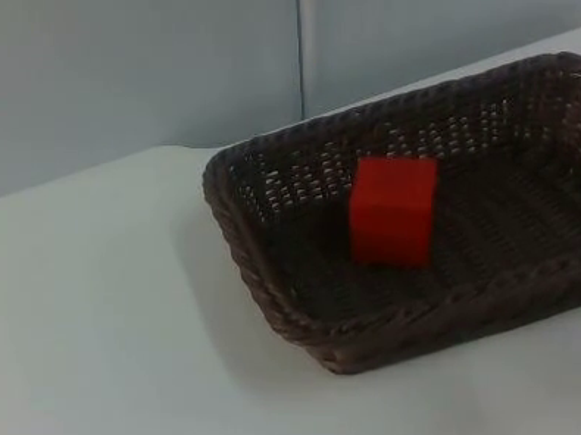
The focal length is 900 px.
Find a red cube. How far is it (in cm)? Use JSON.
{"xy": [393, 210], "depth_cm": 55.5}
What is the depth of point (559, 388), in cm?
53.1
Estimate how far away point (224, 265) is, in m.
0.641
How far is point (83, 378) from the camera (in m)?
0.587
